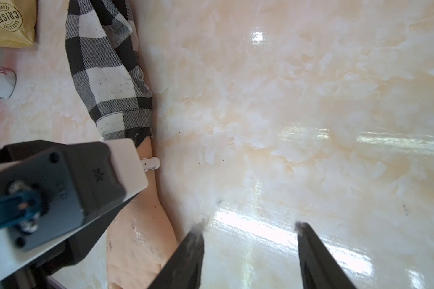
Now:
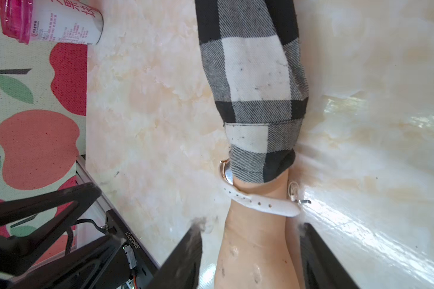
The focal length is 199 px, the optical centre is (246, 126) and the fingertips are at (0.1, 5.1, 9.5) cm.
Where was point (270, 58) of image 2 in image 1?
[120, 76]
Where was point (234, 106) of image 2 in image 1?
[98, 106]
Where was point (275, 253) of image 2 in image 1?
[145, 201]
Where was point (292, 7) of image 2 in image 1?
[134, 51]
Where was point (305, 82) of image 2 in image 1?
[145, 88]
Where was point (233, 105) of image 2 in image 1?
[97, 106]
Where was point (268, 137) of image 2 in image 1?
[124, 119]
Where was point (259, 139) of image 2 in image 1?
[118, 121]
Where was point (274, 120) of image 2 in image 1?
[126, 109]
